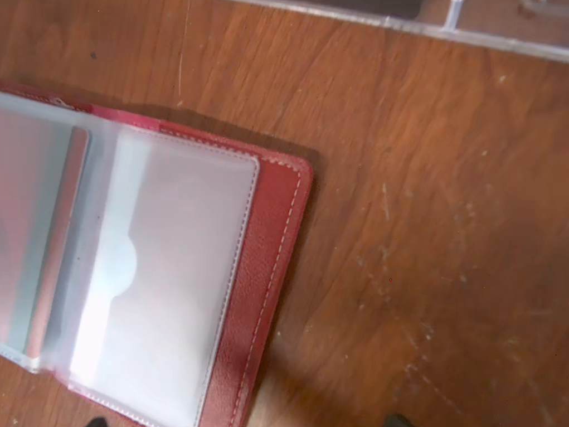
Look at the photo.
(1) Camera-to-red card seen at [4, 221] range?
Solution: 14.0 cm
(2) Given 20 cm, is point [184, 275] nearer the camera than that?
Solution: Yes
(3) Please give distance of the red card seen at [4, 221] from point [199, 426].
Solution: 10.7 cm
(4) Give me the depth of point [326, 214].
Solution: 12.6 cm
(5) Determine the distance from the card holder seen at [276, 268] to the worktop seen at [485, 302].
Solution: 6.1 cm
(6) Camera distance of the card holder seen at [276, 268]?
Solution: 12.2 cm
